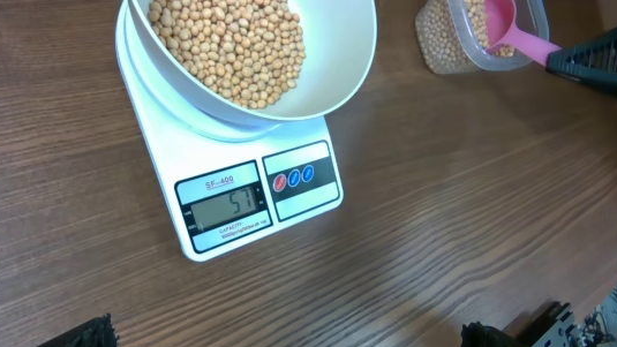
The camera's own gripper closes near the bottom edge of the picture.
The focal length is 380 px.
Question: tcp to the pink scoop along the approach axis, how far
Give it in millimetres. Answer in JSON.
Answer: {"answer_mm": 368}

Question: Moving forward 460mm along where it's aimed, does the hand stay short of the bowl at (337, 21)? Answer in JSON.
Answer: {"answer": false}

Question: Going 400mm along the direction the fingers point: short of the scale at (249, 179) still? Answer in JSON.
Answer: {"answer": false}

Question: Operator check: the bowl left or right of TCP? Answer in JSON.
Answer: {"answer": "right"}

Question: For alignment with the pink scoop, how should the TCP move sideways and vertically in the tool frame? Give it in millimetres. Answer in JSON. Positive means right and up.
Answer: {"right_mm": 218, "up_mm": 66}

